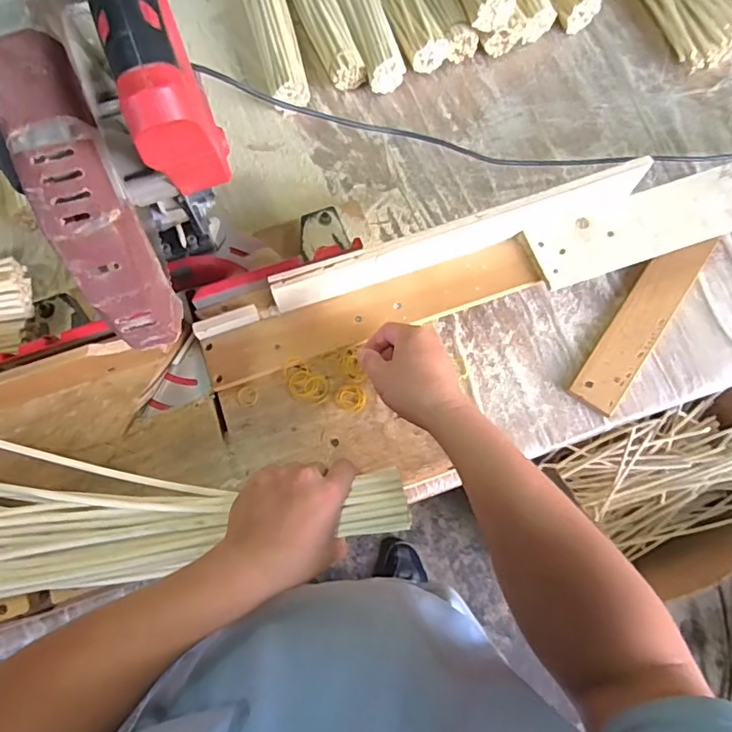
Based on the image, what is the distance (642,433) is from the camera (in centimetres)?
106.9

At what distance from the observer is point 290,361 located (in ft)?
1.888

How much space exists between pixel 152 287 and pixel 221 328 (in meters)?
0.228

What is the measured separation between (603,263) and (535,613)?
0.395m

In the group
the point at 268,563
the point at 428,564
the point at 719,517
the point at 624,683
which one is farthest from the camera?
the point at 428,564

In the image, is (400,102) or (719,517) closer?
(400,102)

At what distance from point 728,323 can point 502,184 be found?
0.355 m

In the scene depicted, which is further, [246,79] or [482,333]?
[246,79]

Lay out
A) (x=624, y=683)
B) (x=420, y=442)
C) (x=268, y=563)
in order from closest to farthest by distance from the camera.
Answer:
(x=624, y=683) < (x=268, y=563) < (x=420, y=442)

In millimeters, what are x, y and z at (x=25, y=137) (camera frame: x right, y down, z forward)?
(-185, -124, 274)

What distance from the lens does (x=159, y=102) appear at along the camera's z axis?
24.7cm

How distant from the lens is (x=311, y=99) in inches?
33.47

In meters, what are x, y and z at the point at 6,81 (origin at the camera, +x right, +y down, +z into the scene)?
(-0.191, -0.151, 0.268)

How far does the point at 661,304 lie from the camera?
2.403 feet

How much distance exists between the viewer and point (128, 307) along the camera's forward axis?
1.128ft

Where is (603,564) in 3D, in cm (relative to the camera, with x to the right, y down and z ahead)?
(16.0, 13.5, 36.7)

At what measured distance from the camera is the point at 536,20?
2.790 ft

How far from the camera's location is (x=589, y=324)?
0.737m

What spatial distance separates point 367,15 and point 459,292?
53.4cm

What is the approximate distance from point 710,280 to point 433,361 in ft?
1.645

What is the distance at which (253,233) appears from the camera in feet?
2.454

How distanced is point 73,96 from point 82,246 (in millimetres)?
83

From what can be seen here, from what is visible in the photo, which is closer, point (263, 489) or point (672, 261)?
point (263, 489)
